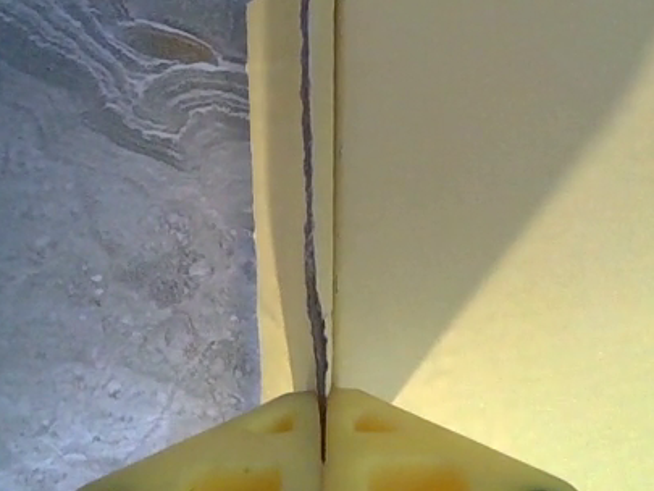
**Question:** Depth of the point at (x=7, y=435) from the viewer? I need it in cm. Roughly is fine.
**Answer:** 10 cm

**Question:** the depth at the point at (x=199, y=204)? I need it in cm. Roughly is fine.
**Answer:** 11 cm

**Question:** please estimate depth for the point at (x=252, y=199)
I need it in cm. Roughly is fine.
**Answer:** 12 cm

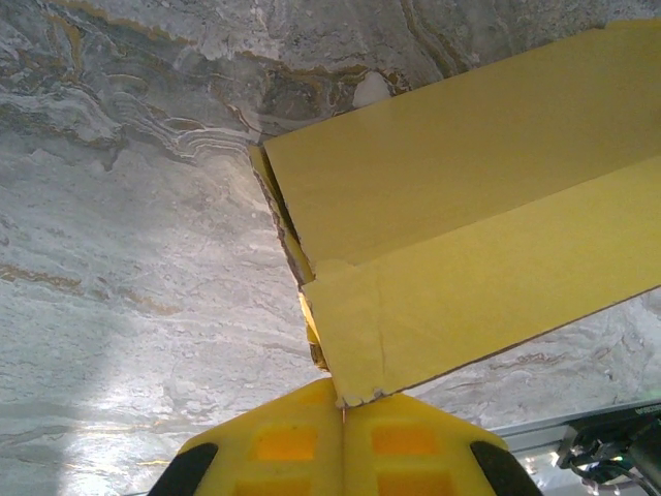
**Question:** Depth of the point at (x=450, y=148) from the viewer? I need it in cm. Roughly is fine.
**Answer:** 13 cm

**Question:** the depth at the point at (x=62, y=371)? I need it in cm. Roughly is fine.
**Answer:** 24 cm

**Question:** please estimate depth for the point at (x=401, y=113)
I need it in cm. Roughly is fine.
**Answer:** 17 cm

